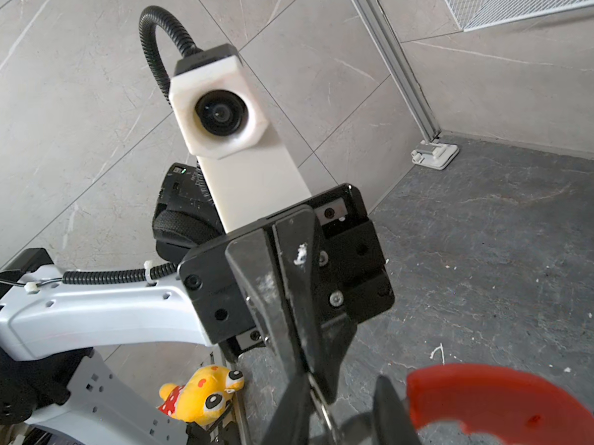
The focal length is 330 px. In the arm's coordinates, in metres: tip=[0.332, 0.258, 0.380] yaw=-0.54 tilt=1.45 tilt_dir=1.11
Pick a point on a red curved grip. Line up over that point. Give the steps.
Red curved grip: at (488, 402)
Where the gripper would land: below the picture
Error right in the picture ≈ 0.032 m
Error up in the picture ≈ 0.002 m
Picture right, in the arm's axes = (cos(yaw), sin(yaw)) = (cos(-0.54), sin(-0.54)) = (0.858, -0.514)
Picture up, in the arm's axes = (-sin(yaw), cos(yaw)) = (0.514, 0.858)
Move = error right × picture right + error up × picture up = 0.032 × (0.858, -0.514) + 0.002 × (0.514, 0.858) = (0.028, -0.015) m
Target = tip + move = (0.332, 0.258) + (0.028, -0.015) = (0.360, 0.243) m
Length of the move = √(0.028² + (-0.015)²) = 0.032 m
Lined up before the move (within 0.02 m)? 0.032 ≥ 0.02, so no
